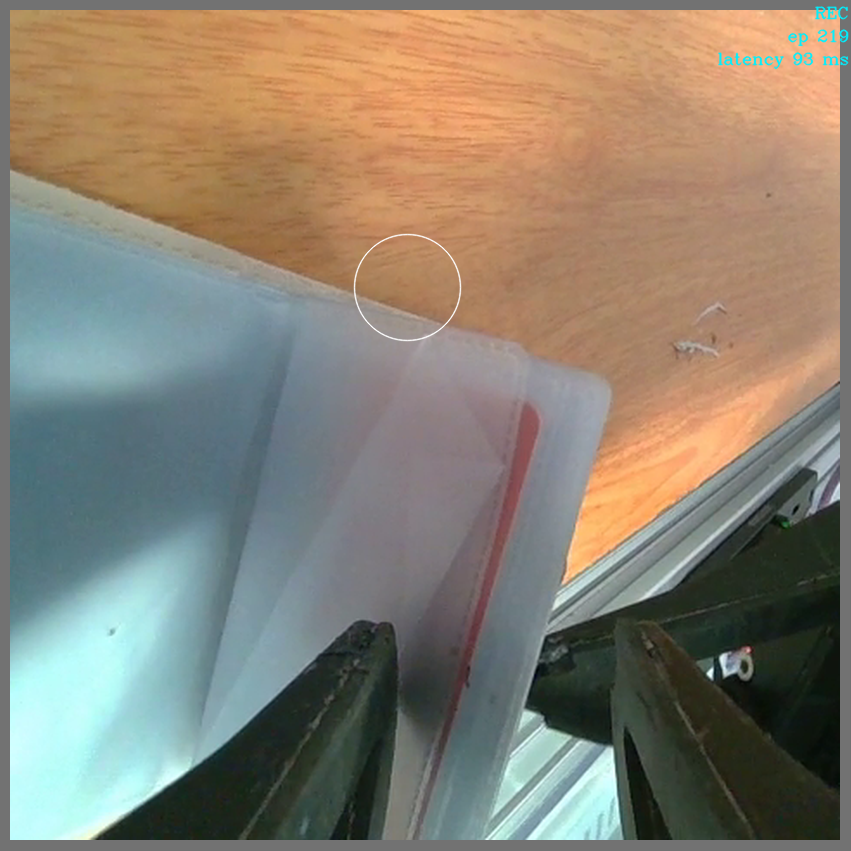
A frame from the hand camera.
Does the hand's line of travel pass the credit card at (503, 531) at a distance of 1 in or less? Yes.
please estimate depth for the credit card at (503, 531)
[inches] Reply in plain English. Maybe 4 in.
